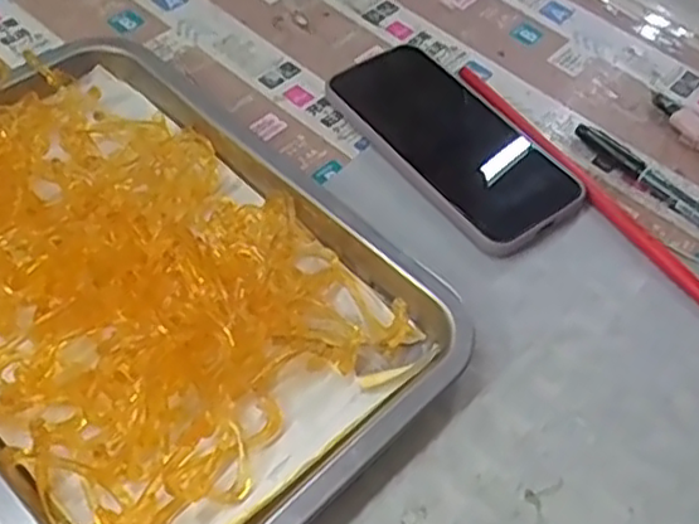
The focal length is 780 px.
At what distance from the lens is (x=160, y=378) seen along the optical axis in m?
0.341

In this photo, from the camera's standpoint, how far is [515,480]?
345 millimetres

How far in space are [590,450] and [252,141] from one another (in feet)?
0.797

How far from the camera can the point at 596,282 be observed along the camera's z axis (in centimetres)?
41.6

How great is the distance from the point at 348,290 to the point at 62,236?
13.9 centimetres

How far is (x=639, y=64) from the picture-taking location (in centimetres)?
53.5

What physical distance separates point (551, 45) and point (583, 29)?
32mm

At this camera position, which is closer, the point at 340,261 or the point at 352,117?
the point at 340,261

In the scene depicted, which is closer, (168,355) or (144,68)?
(168,355)

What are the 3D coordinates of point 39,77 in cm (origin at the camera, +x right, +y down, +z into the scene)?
(-18.1, -10.8, 46.8)

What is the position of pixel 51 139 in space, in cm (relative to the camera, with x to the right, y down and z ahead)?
(-16.5, -6.8, 44.3)

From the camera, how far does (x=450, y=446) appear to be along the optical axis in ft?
1.159

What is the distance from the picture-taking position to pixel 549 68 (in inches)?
20.82

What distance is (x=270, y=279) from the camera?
37.4 cm

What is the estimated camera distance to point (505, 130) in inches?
18.77

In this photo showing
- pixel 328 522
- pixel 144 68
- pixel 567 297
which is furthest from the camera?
pixel 144 68

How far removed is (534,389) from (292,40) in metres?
0.296

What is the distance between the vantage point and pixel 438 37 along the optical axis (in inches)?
21.31

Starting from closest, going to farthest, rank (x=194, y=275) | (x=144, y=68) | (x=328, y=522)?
(x=328, y=522) → (x=194, y=275) → (x=144, y=68)

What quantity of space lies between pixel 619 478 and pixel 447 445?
0.079 metres

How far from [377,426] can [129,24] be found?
1.123 feet

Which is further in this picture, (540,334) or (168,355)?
(540,334)

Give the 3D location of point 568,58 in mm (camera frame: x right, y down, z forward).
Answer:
(152, -141, 538)
